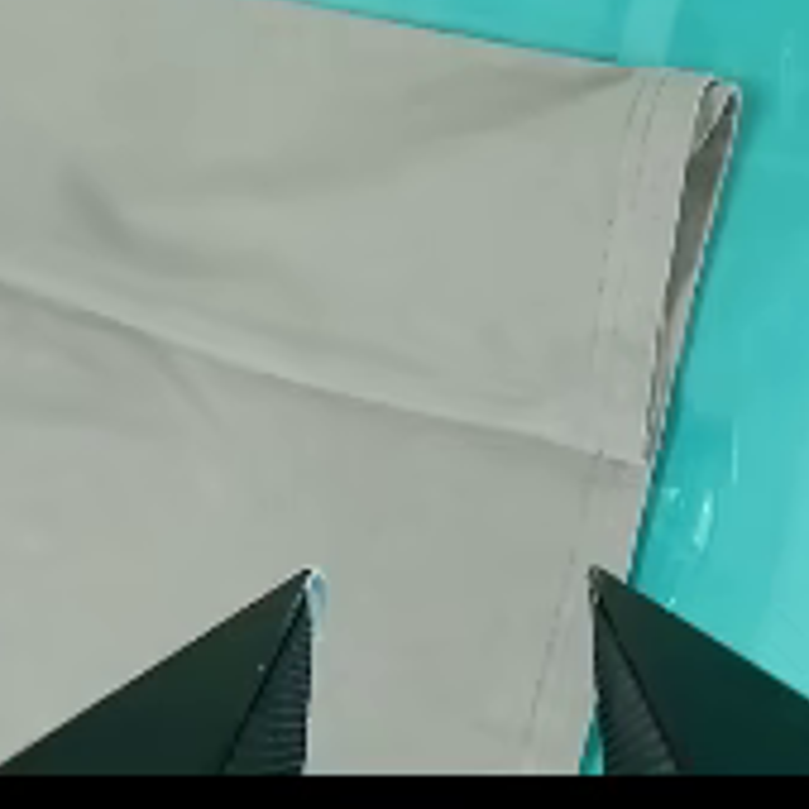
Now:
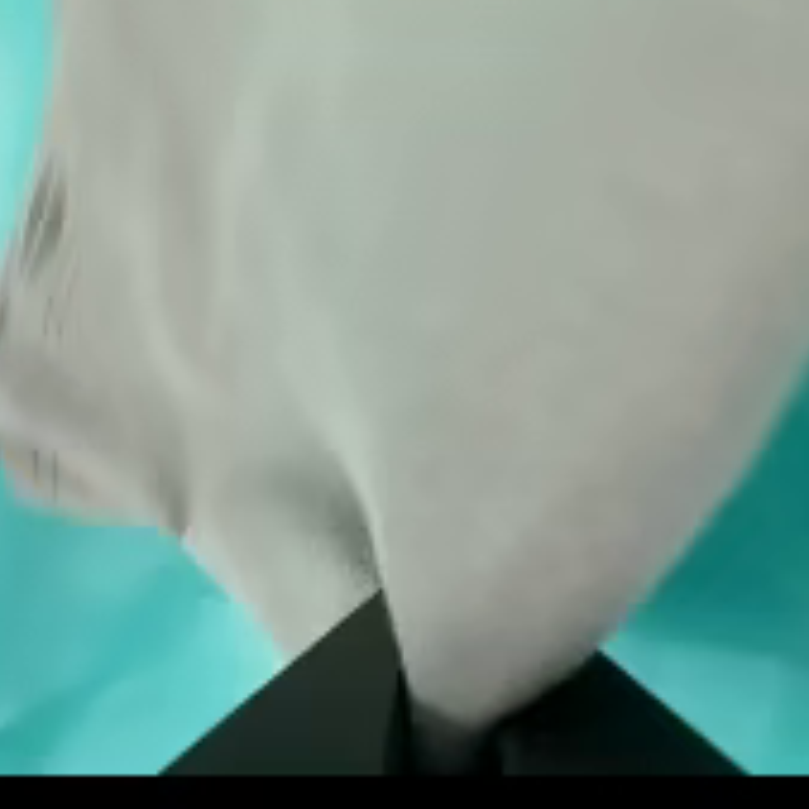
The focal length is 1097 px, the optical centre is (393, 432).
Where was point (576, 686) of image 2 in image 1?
on the gripper
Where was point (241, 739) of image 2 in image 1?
on the gripper
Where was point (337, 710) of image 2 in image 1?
on the gripper
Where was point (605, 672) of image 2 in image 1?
on the gripper
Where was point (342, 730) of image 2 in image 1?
on the gripper
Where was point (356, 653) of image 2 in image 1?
on the gripper
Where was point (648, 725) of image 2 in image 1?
on the gripper
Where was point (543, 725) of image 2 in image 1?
on the gripper
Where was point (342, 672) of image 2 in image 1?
on the gripper
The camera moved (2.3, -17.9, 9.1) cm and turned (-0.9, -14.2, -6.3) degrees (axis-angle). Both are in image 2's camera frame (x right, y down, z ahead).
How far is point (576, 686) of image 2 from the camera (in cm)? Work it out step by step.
In image 1: it moves with the camera, so can't triangulate
Depth ≈ 12.3 cm
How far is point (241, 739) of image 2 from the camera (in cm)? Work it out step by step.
In image 1: it moves with the camera, so can't triangulate
Depth ≈ 11.2 cm
